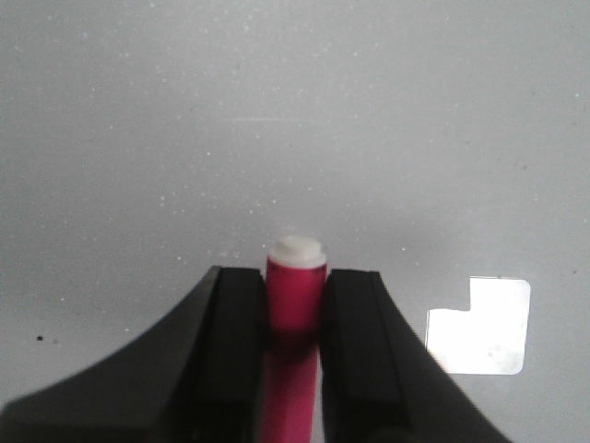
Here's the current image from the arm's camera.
How far away does the spot at pixel <200, 225> sit from the point where this was shot in centimeters?
Answer:
12.3 cm
The spot at pixel <318, 271> vs the spot at pixel <118, 410>: is the first one farther from the camera? True or false?
Answer:
true
Is the spot at pixel <231, 231> in front of the spot at pixel <400, 341>, as seen from the camera? True or false?
Answer:
false
